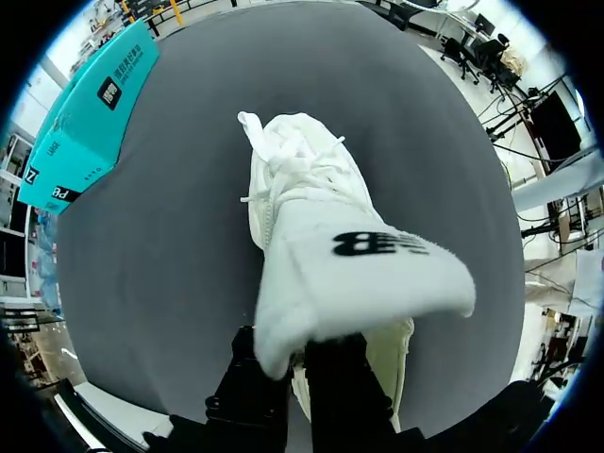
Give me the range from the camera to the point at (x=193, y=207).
7.7 in

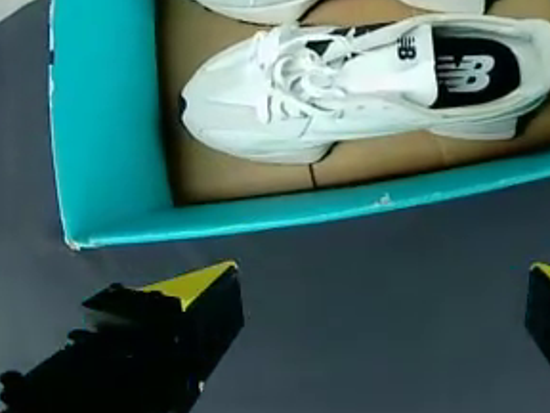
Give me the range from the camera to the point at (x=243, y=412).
15.8 in

